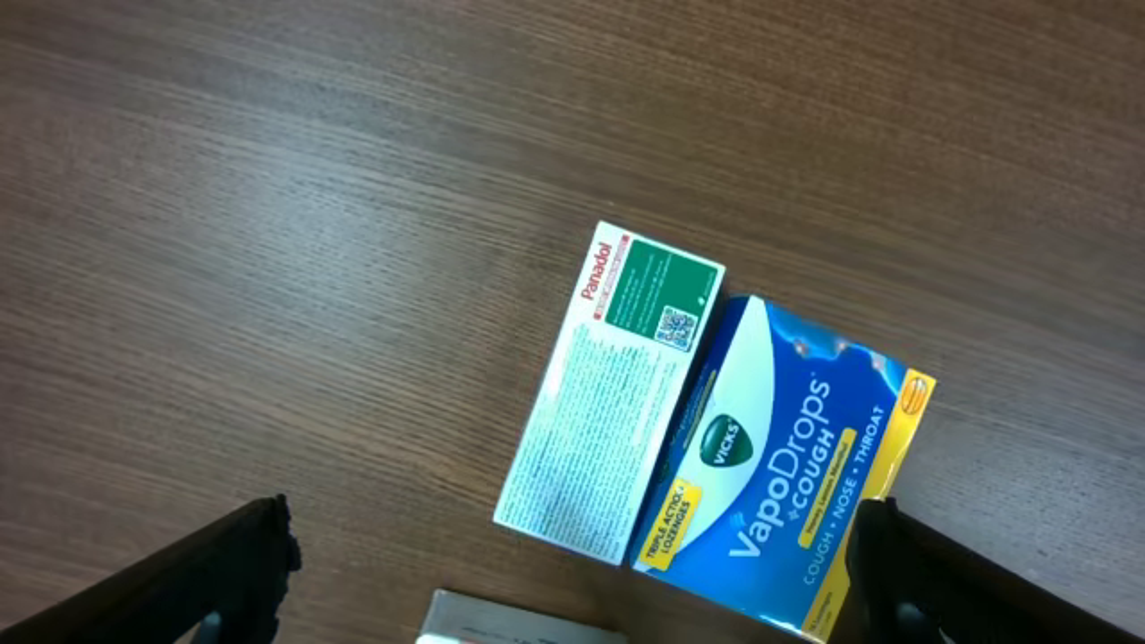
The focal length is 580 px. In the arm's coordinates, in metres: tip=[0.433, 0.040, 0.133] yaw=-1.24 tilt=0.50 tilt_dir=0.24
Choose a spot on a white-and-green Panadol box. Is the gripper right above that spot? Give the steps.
White-and-green Panadol box: pixel (609, 394)
Going straight down, the gripper lands at: (554, 428)
Error right in the image ≈ 0.020 m
Error up in the image ≈ 0.013 m
Image right, in the arm's axes = (cos(yaw), sin(yaw)) = (cos(-1.24), sin(-1.24)) = (0.325, -0.946)
Image up, in the arm's axes = (-sin(yaw), cos(yaw)) = (0.946, 0.325)
Move = error right · image right + error up · image up = 0.020 · (0.325, -0.946) + 0.013 · (0.946, 0.325) = (0.019, -0.015) m
Target = tip + move = (0.433, 0.040) + (0.019, -0.015) = (0.452, 0.025) m
Distance to move = √(0.019² + (-0.015)²) = 0.024 m
Lined up (within 0.02 m)? 0.024 ≥ 0.02, so no
